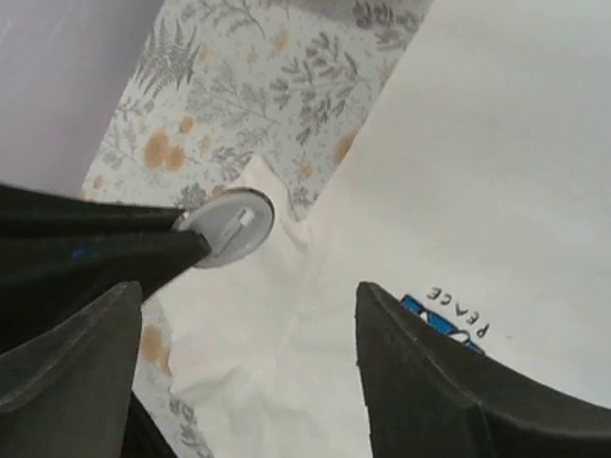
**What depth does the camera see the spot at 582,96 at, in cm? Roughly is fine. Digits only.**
40

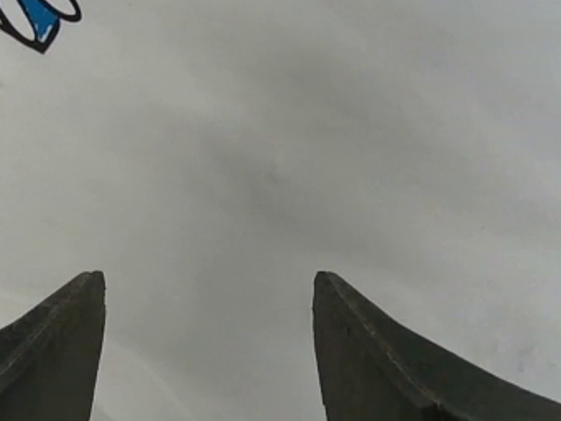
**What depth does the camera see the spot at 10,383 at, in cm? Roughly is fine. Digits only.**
8

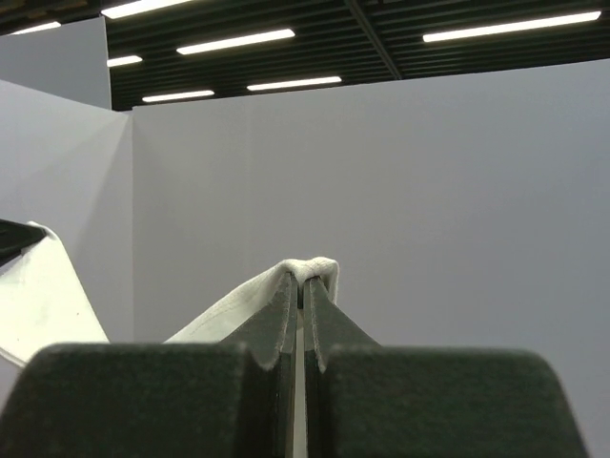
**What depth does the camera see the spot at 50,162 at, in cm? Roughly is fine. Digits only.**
87

